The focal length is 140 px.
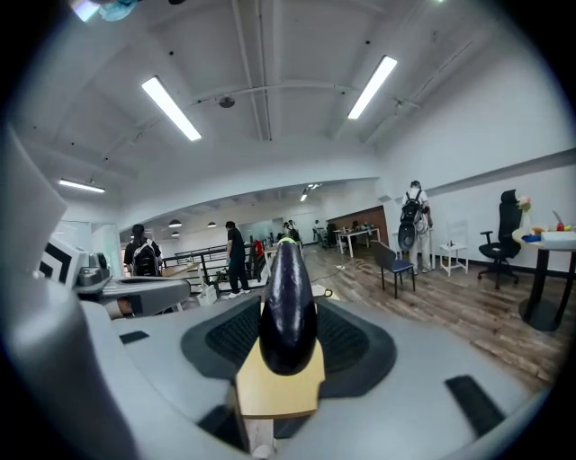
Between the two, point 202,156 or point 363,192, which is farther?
point 363,192

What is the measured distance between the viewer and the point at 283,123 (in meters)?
2.592

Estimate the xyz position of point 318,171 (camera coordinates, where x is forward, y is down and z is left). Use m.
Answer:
(3.076, -1.455, -0.679)

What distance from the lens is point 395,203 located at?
3.055 meters

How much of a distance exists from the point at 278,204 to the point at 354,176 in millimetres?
3610

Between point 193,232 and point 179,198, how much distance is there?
3254 mm

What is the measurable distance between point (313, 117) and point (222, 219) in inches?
204.53

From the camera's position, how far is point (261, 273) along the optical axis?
364.2 centimetres

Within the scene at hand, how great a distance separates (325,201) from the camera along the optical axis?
614.0 cm

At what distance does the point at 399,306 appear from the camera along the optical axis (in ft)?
4.341

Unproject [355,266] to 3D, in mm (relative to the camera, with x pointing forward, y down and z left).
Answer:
(3210, 899, -1659)

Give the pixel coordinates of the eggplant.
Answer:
(289, 302)

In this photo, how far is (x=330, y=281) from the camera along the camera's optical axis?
2638 mm

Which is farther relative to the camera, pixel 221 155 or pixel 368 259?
pixel 368 259

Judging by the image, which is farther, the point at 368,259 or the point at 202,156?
the point at 368,259

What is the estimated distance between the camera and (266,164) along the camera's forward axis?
3.005m

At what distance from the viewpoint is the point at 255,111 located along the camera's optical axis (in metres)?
2.007

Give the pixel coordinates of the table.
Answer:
(278, 390)

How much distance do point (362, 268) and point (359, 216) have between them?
2.806m
